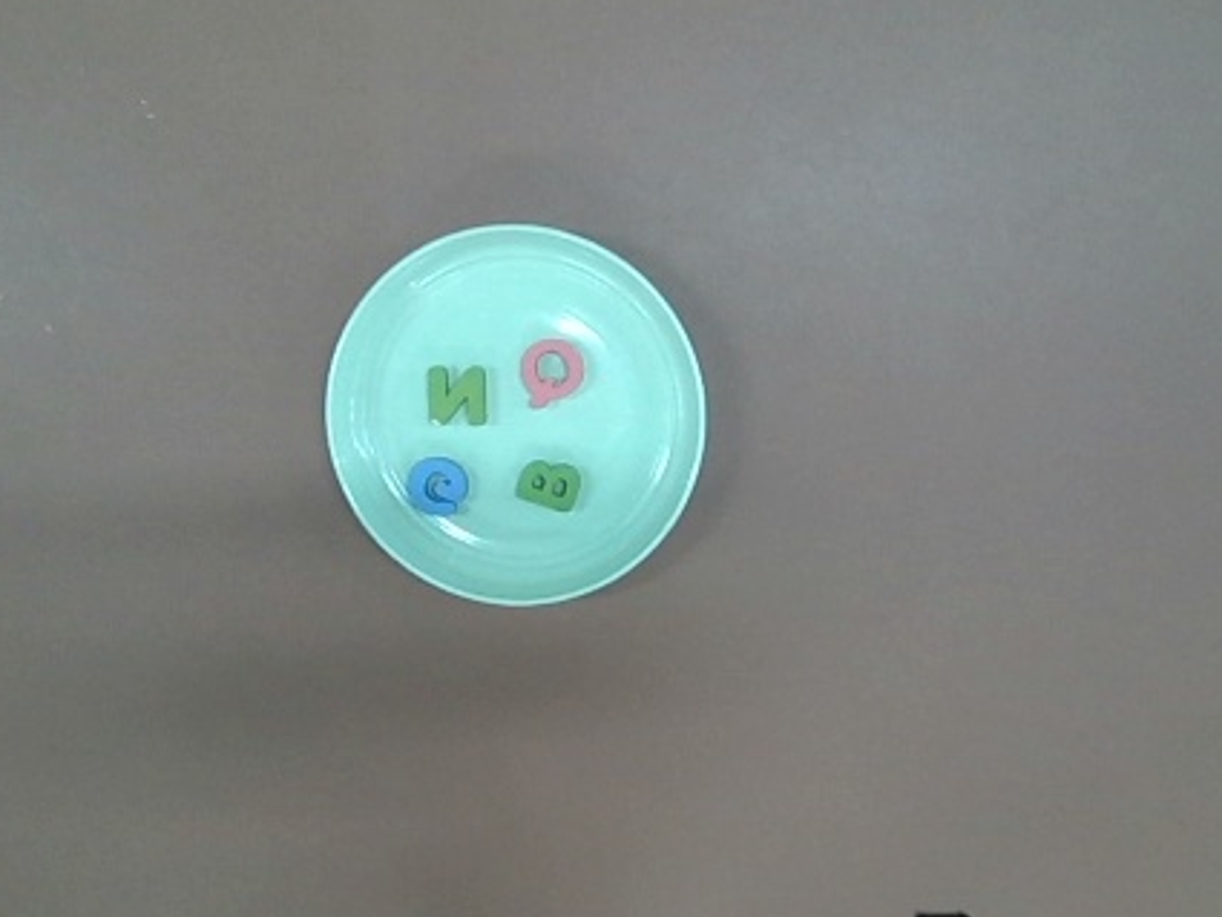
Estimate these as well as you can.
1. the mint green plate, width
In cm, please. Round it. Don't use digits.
Twenty centimetres.
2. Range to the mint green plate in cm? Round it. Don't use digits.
Sixty centimetres.
